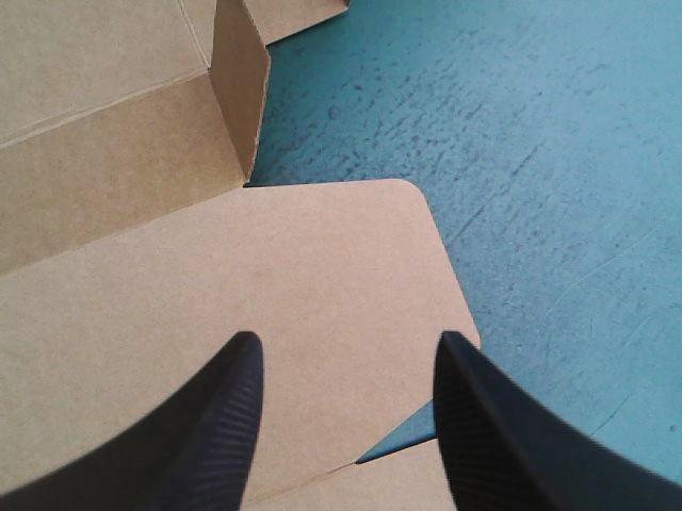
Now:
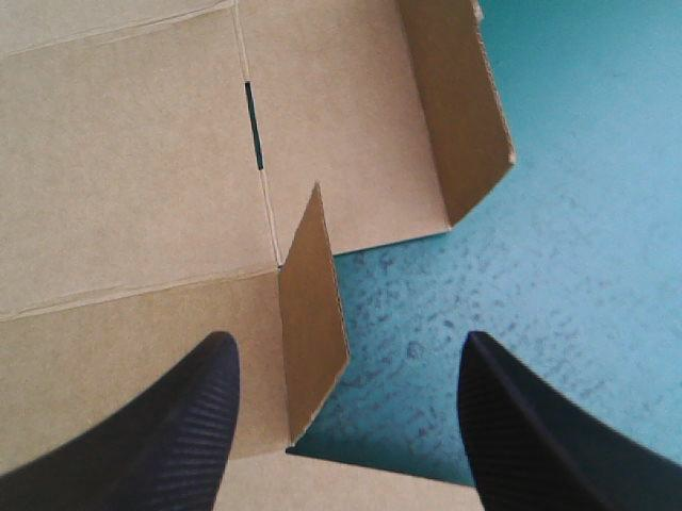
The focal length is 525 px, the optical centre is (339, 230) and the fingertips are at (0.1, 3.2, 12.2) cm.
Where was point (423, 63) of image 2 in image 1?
out of view
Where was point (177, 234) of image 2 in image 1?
[112, 59]
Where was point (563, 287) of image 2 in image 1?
[443, 42]
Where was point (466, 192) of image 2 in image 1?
out of view
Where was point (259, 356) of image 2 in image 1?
[207, 133]
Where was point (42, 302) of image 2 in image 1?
[4, 137]
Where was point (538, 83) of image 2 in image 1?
out of view
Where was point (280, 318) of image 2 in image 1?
[218, 104]
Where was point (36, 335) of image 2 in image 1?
[7, 161]
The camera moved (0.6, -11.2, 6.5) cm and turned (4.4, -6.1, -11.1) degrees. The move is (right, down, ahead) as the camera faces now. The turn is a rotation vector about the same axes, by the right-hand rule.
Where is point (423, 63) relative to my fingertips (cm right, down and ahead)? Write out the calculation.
Match in image 1: out of view, so can't triangulate
Depth: about 30.9 cm
Right of the camera = (x - centre x) * depth / focal length = (423 - 339) * 30.9 / 525 = 4.9 cm
Down from the camera = (y - centre y) * depth / focal length = (63 - 230) * 30.9 / 525 = -9.8 cm
From the fingertips = (right, down, depth) - fingertips = (4.9, -9.8, 30.9) - (0.1, 3.2, 12.2) = (4.8, -13.0, 18.7) cm
Is that point where the fingertips would close? no
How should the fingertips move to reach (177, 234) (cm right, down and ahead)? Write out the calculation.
Match in image 1: (112, 59)
Lens distortion: small
With the camera's turn undone = (112, 59) rotated by (-4.4, 6.1, 11.1) degrees = (210, 75)
Disparity in y = 75 - 234 = -159 px
Pixels from centre = 75 - 230 = -155 px
Depth = (focal length * move down - pixels from centre * move ahead) / disparity = (525 * (-11.2) - (-155) * 6.5) / (-159) = (-5880 - (-1007.5)) / (-159) = -4872.5 / (-159) = 30.6 cm
Right of the camera = (x - centre x) * depth / focal length = (177 - 339) * 30.6 / 525 = -9.4 cm
Down from the camera = (y - centre y) * depth / focal length = (234 - 230) * 30.6 / 525 = 0.2 cm
From the fingertips = (right, down, depth) - fingertips = (-9.4, 0.2, 30.6) - (0.1, 3.2, 12.2) = (-9.5, -3.0, 18.4) cm
Is that point where the fingertips would close? no
